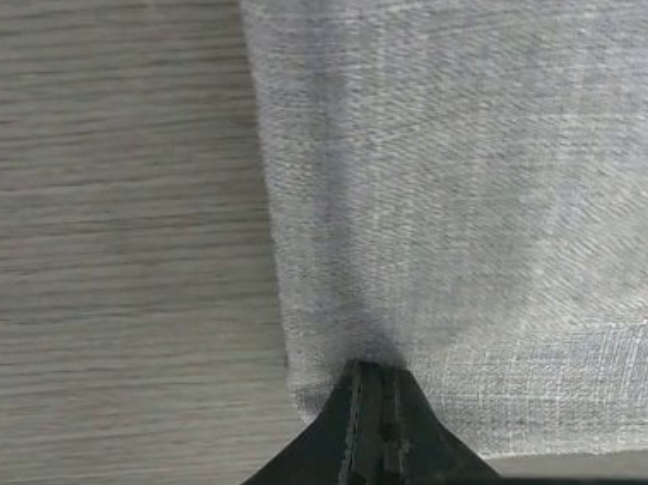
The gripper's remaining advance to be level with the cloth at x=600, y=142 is 0.013m.
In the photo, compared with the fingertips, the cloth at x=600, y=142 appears higher.
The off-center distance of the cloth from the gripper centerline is 0.039m right.
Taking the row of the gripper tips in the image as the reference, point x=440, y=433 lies below it.
